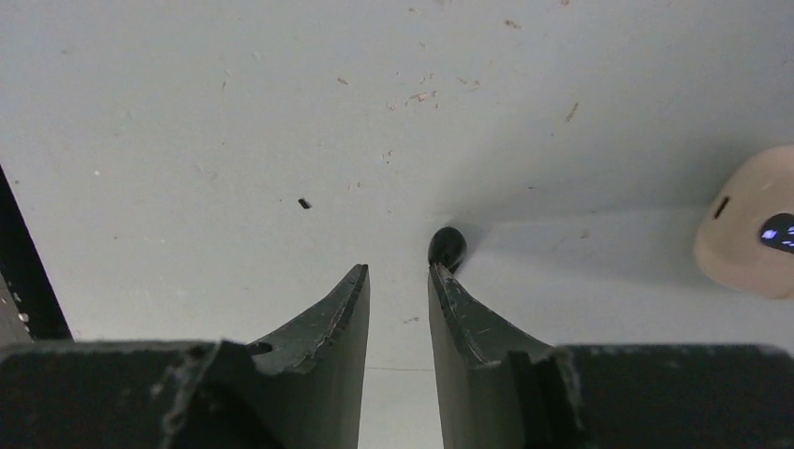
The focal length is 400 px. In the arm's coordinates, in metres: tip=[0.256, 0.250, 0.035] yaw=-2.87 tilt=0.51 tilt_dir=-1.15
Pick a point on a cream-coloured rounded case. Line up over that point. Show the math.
Cream-coloured rounded case: pixel (749, 224)
Where the gripper would land: (404, 245)
Offset right in the image ~ 0.117 m
Offset up in the image ~ 0.022 m
Image right, in the arm's axes = (cos(yaw), sin(yaw)) = (cos(-2.87), sin(-2.87)) = (-0.963, -0.268)
Image up, in the arm's axes = (-sin(yaw), cos(yaw)) = (0.268, -0.963)
Move = offset right * image right + offset up * image up = 0.117 * (-0.963, -0.268) + 0.022 * (0.268, -0.963) = (-0.107, -0.053) m
New position = tip + move = (0.256, 0.250) + (-0.107, -0.053) = (0.149, 0.197) m
Distance to move = sqrt((-0.107)**2 + (-0.053)**2) = 0.119 m
Lined up already (within 0.02 m)? 0.119 >= 0.02, so no
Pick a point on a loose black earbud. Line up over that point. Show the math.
Loose black earbud: pixel (448, 248)
Where the gripper would land: (404, 245)
Offset right in the image ~ 0.019 m
Offset up in the image ~ 0.001 m
Image right, in the arm's axes = (cos(yaw), sin(yaw)) = (cos(-2.87), sin(-2.87)) = (-0.963, -0.268)
Image up, in the arm's axes = (-sin(yaw), cos(yaw)) = (0.268, -0.963)
Move = offset right * image right + offset up * image up = 0.019 * (-0.963, -0.268) + 0.001 * (0.268, -0.963) = (-0.018, -0.006) m
New position = tip + move = (0.256, 0.250) + (-0.018, -0.006) = (0.238, 0.244) m
Distance to move = sqrt((-0.018)**2 + (-0.006)**2) = 0.019 m
Lined up already (within 0.02 m)? 0.019 < 0.02, so yes
